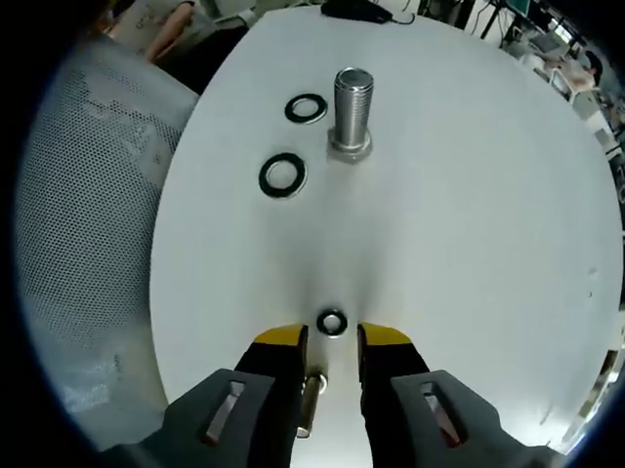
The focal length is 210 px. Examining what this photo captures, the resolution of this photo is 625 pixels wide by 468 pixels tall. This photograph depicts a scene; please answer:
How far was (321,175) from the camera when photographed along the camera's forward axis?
13.9cm

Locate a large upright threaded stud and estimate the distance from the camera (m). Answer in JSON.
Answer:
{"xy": [352, 107], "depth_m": 0.090}

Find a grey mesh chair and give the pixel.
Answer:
(87, 224)

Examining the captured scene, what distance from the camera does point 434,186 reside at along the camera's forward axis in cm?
13.4

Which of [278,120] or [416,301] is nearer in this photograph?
[416,301]

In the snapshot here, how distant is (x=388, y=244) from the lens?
0.13 meters

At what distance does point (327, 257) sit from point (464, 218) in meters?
0.10

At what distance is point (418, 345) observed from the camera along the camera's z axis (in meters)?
0.12

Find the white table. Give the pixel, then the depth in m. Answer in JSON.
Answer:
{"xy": [469, 214], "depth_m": 0.129}

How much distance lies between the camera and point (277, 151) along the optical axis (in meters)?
0.14

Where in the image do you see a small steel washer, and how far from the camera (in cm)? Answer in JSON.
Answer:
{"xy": [331, 323], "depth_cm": 12.3}

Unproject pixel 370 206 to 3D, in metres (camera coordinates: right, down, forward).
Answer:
(0.029, -0.018, 0.134)

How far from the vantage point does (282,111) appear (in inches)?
5.95

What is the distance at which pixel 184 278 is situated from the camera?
0.13 m

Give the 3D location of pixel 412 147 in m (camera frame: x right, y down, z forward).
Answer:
(0.066, -0.065, 0.139)

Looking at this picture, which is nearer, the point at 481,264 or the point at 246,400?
the point at 246,400

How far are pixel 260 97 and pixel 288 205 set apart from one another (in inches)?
4.54

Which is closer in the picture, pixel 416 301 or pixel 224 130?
pixel 416 301

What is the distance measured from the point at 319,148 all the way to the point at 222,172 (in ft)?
0.26

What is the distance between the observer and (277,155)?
0.14 meters

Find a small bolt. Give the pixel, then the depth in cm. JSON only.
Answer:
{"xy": [312, 395], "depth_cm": 9.1}

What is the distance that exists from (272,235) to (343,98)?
94mm
